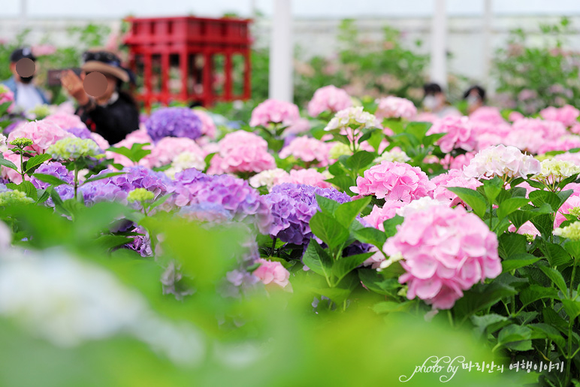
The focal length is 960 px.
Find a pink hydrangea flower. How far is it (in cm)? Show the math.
Position in the image: (444, 254)
Edges: (390, 255), (496, 251)
Apparent span = sqrt((496 - 390)**2 + (255 - 251)**2) = 106 px
Actual span ~ 18.4 cm
Depth = focal length * actual span / apparent span = 960 * 18.4 / 106 = 166.6 cm
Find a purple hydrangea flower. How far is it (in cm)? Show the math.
Position in the image: (222, 196)
Edges: (175, 179), (270, 216)
Apparent span = sqrt((270 - 175)**2 + (216 - 179)**2) = 102 px
Actual span ~ 20.0 cm
Depth = focal length * actual span / apparent span = 960 * 20.0 / 102 = 188.2 cm
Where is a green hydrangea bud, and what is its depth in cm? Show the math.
Position in the image: (73, 149)
Edges: (46, 150), (98, 147)
Apparent span = sqrt((98 - 46)**2 + (150 - 147)**2) = 52 px
Actual span ~ 11.1 cm
Depth = focal length * actual span / apparent span = 960 * 11.1 / 52 = 204.9 cm
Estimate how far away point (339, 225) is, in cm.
189.4
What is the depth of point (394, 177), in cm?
217.2
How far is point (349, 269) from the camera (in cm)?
188.0
